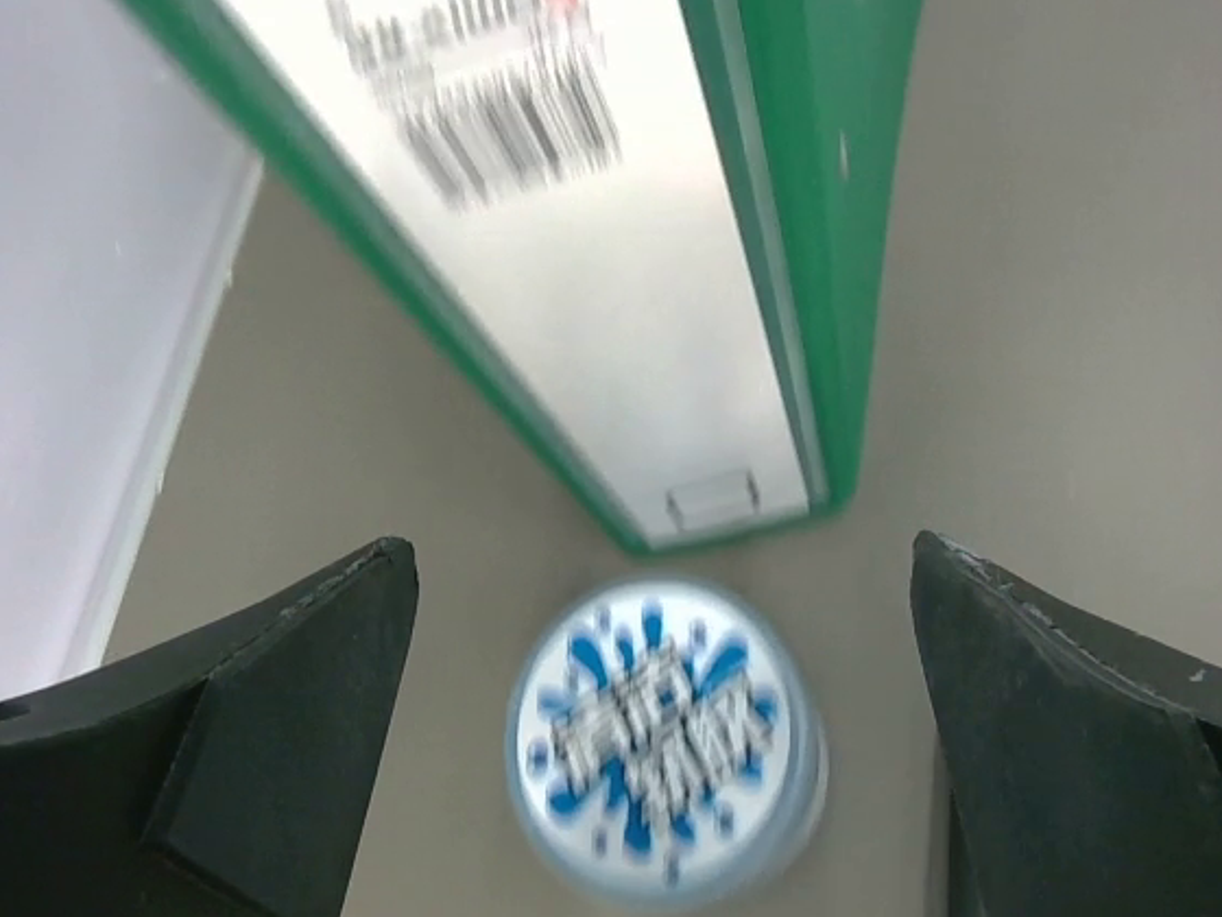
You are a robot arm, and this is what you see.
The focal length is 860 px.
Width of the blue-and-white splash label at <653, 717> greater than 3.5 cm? yes
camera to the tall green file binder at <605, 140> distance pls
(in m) around 0.115 m
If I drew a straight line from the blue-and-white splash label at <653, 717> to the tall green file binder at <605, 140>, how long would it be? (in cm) around 11.4 cm
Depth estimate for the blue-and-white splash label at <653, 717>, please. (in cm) around 17.4 cm
